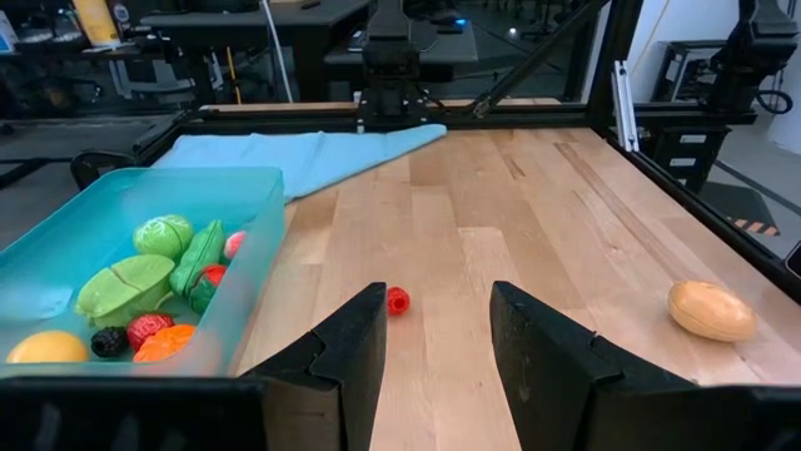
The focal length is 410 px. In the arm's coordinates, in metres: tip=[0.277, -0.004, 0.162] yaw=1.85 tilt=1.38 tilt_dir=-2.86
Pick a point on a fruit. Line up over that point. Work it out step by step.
Fruit: pixel (51, 345)
Spot straight below the gripper: below the picture
Offset right in the picture: about -0.238 m
Offset up in the picture: about 0.099 m
Picture right, in the arm's axes = (cos(yaw), sin(yaw)) = (cos(1.85), sin(1.85)) = (-0.276, 0.961)
Picture up, in the arm's axes = (-sin(yaw), cos(yaw)) = (-0.961, -0.276)
Move = offset right * picture right + offset up * picture up = -0.238 * (-0.276, 0.961) + 0.099 * (-0.961, -0.276) = (-0.029, -0.256) m
Target = tip + move = (0.277, -0.004) + (-0.029, -0.256) = (0.248, -0.260) m
Length of the move = sqrt((-0.029)^2 + (-0.256)^2) = 0.258 m
Lined up before the move (within 0.02 m)? 0.258 >= 0.02, so no
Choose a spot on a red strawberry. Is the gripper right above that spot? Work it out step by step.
Red strawberry: pixel (154, 321)
Spot straight below the gripper: below the picture
Offset right in the picture: about -0.192 m
Offset up in the picture: about 0.132 m
Picture right, in the arm's axes = (cos(yaw), sin(yaw)) = (cos(1.85), sin(1.85)) = (-0.276, 0.961)
Picture up, in the arm's axes = (-sin(yaw), cos(yaw)) = (-0.961, -0.276)
Move = offset right * picture right + offset up * picture up = -0.192 * (-0.276, 0.961) + 0.132 * (-0.961, -0.276) = (-0.074, -0.221) m
Target = tip + move = (0.277, -0.004) + (-0.074, -0.221) = (0.203, -0.225) m
Length of the move = sqrt((-0.074)^2 + (-0.221)^2) = 0.233 m
Lined up (within 0.02 m)? 0.233 >= 0.02, so no
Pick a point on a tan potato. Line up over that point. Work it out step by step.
Tan potato: pixel (710, 312)
Spot straight below the gripper: below the picture
Offset right in the picture: about 0.221 m
Offset up in the picture: about 0.145 m
Picture right, in the arm's axes = (cos(yaw), sin(yaw)) = (cos(1.85), sin(1.85)) = (-0.276, 0.961)
Picture up, in the arm's axes = (-sin(yaw), cos(yaw)) = (-0.961, -0.276)
Move = offset right * picture right + offset up * picture up = 0.221 * (-0.276, 0.961) + 0.145 * (-0.961, -0.276) = (-0.200, 0.172) m
Target = tip + move = (0.277, -0.004) + (-0.200, 0.172) = (0.077, 0.168) m
Length of the move = sqrt((-0.200)^2 + 0.172^2) = 0.264 m
Lined up before the move (within 0.02 m)? 0.264 >= 0.02, so no
